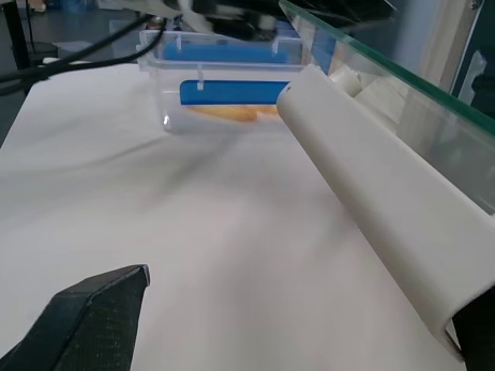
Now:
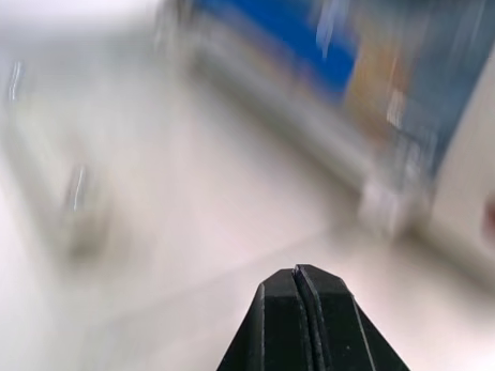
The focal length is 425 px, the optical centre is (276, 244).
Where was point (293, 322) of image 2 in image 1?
on the gripper
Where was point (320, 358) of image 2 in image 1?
on the gripper
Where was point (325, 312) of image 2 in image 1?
on the gripper
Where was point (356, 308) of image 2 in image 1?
on the gripper
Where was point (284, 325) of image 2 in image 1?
on the gripper
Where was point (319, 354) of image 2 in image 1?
on the gripper
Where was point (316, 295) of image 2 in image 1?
on the gripper
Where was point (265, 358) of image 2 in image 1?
on the gripper
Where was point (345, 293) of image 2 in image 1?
on the gripper
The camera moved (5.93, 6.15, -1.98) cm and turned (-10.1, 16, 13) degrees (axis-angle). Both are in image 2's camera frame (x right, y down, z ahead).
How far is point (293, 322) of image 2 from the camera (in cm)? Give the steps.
Same point in image 1: it moves with the camera, so can't triangulate
Estimated depth ≈ 7.0 cm
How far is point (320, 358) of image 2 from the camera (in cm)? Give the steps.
Same point in image 1: it moves with the camera, so can't triangulate
Estimated depth ≈ 6.4 cm
